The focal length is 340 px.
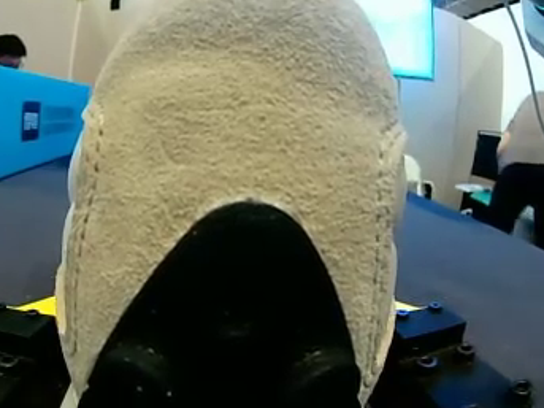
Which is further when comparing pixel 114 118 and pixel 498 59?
pixel 498 59

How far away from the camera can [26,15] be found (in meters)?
1.702

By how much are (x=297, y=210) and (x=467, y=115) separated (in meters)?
2.856

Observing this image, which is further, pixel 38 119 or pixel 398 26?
pixel 398 26

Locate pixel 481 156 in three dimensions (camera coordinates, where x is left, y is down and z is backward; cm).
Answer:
(-171.3, -31.9, -232.0)

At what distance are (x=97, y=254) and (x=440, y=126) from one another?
2.616 meters

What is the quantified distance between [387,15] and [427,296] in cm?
180.5

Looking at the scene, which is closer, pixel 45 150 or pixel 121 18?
pixel 45 150

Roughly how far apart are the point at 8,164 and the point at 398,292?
17.42 inches

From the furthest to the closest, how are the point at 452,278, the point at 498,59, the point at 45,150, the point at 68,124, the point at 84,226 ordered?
the point at 498,59 → the point at 68,124 → the point at 45,150 → the point at 452,278 → the point at 84,226

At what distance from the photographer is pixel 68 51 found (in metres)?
2.108

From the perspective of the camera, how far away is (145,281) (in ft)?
0.171

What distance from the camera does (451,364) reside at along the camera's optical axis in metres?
0.065

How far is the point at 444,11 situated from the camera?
6.706ft

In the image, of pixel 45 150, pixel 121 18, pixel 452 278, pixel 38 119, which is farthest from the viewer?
pixel 121 18

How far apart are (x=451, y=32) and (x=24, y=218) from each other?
2811 millimetres

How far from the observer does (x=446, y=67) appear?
2151 mm

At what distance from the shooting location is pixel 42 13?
180.2cm

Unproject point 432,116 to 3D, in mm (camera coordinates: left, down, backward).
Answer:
(-1195, -592, -2207)

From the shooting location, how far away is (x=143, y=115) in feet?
0.175

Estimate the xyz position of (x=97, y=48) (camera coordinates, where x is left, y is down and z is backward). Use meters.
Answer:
(1.358, -1.217, -2.179)

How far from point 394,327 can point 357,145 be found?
5.0 cm

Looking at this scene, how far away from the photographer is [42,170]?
398 mm
